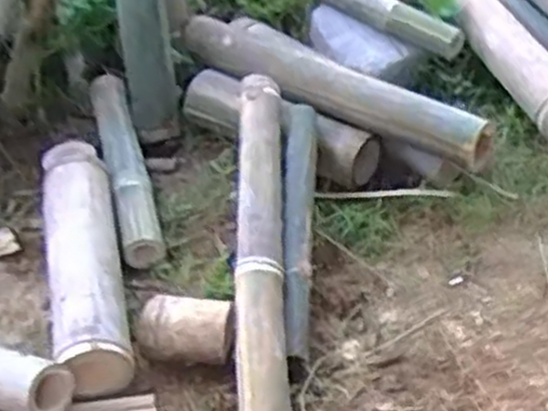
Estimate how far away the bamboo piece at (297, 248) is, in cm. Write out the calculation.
Edge pixels: (302, 104), (297, 360)
True size ≈ 33.5 cm
Apparent size = √((302 − 297)² + (360 − 104)²) = 256 px
Focal length ≈ 820 px
Depth = focal length × true size / apparent size = 820 × 33.5 / 256 = 107.3 cm
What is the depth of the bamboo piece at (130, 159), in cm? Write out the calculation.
Edge pixels: (107, 73), (147, 269)
True size ≈ 28.9 cm
Apparent size = √((147 − 107)² + (269 − 73)²) = 200 px
Depth = focal length × true size / apparent size = 820 × 28.9 / 200 = 118.5 cm
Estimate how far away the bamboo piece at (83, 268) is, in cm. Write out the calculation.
Edge pixels: (62, 142), (99, 397)
True size ≈ 32.5 cm
Apparent size = √((99 − 62)² + (397 − 142)²) = 258 px
Depth = focal length × true size / apparent size = 820 × 32.5 / 258 = 103.3 cm
